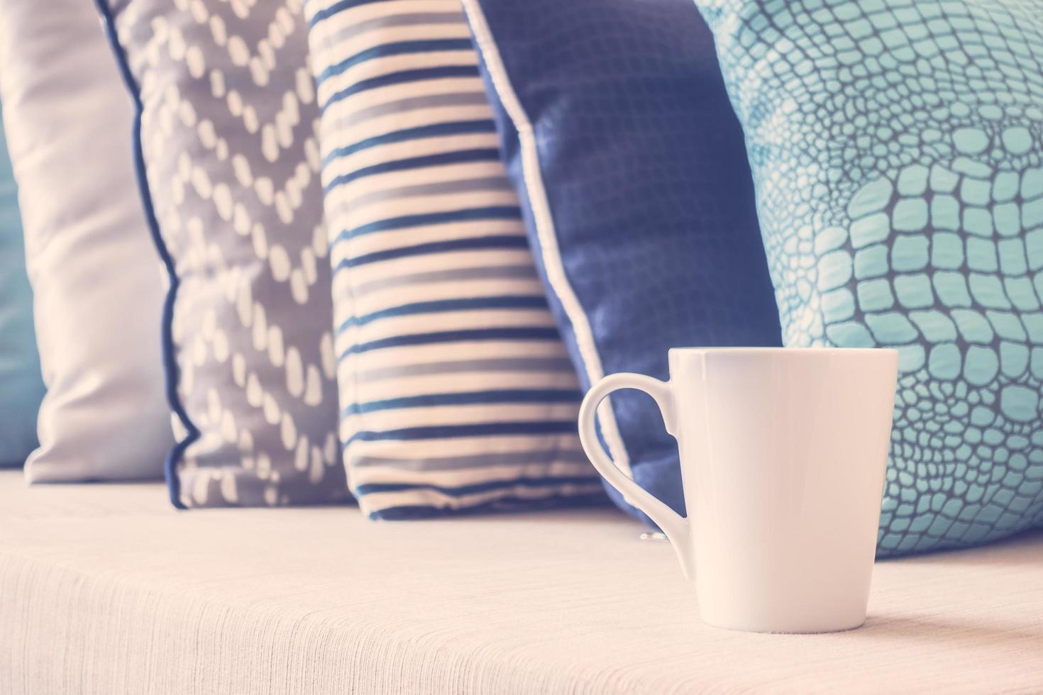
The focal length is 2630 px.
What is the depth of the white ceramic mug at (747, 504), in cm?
96.1
